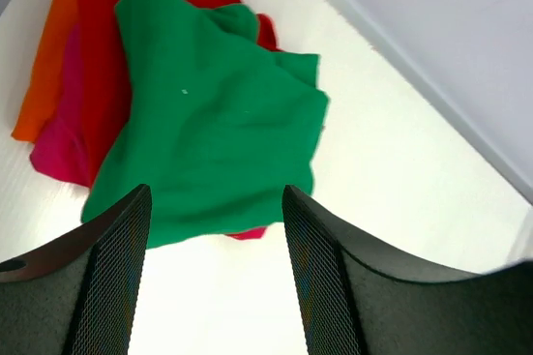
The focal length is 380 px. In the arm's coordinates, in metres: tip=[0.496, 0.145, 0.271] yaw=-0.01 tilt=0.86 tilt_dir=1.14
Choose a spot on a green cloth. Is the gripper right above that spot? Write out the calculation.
Green cloth: at (222, 130)
Where the gripper would land: (136, 152)
Offset right in the picture ≈ 0.069 m
Offset up in the picture ≈ 0.015 m
Picture right, in the arm's axes = (cos(yaw), sin(yaw)) = (cos(-0.01), sin(-0.01)) = (1.000, -0.010)
Picture up, in the arm's axes = (-sin(yaw), cos(yaw)) = (0.010, 1.000)
Move = offset right · picture right + offset up · picture up = 0.069 · (1.000, -0.010) + 0.015 · (0.010, 1.000) = (0.069, 0.014) m
New position = tip + move = (0.496, 0.145) + (0.069, 0.014) = (0.565, 0.159) m
Length of the move = √(0.069² + 0.014²) = 0.070 m
Lined up (within 0.02 m)? 0.070 ≥ 0.02, so no
